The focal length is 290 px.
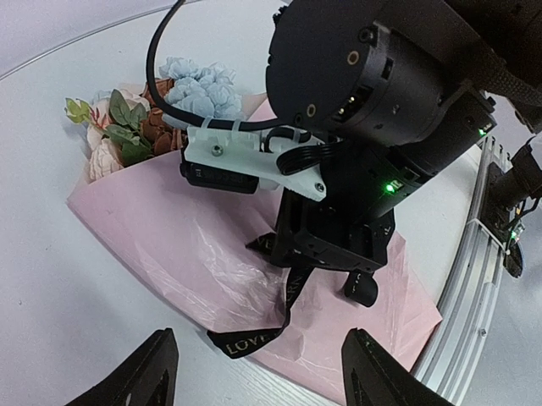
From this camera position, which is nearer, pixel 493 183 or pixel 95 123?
pixel 95 123

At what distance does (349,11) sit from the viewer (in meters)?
0.070

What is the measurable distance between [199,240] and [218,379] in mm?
126

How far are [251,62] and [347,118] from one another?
1.402ft

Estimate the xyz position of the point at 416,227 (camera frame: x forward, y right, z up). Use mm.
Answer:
(356, 208, -40)

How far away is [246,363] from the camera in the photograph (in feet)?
0.751

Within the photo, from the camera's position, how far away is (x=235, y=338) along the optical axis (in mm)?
209

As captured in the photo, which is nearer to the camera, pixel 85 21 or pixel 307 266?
pixel 307 266

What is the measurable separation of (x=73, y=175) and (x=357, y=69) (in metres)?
0.318

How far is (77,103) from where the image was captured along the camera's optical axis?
9.37 inches

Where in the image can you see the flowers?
[199, 80]

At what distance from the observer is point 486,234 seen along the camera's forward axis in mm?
372

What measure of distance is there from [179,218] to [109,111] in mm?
140

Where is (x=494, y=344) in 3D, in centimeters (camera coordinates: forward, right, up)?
(27.4, 32.0, -20.4)

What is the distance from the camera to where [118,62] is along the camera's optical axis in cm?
38.6

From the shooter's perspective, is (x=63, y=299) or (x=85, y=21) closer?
(x=63, y=299)

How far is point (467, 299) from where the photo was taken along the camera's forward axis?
0.304 meters

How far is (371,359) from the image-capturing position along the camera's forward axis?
0.231 feet
